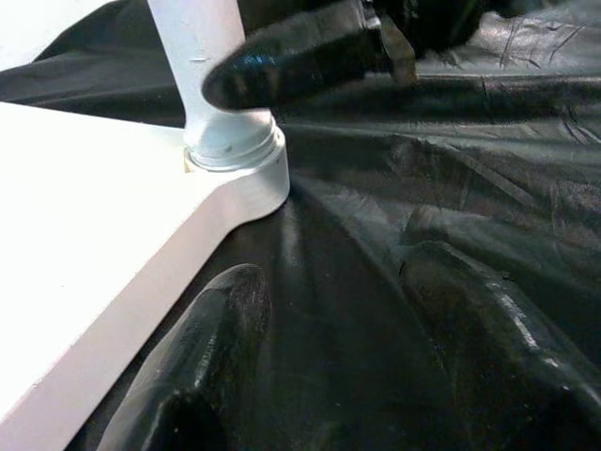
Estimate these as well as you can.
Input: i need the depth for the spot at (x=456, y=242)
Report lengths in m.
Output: 0.179 meters.
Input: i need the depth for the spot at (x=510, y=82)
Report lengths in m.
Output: 0.270 meters.
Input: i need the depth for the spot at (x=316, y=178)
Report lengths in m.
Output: 0.229 meters.
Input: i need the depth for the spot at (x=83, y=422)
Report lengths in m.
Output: 0.133 meters.
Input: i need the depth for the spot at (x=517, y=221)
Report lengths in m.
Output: 0.182 meters.
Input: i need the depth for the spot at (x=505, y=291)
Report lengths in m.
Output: 0.069 meters.
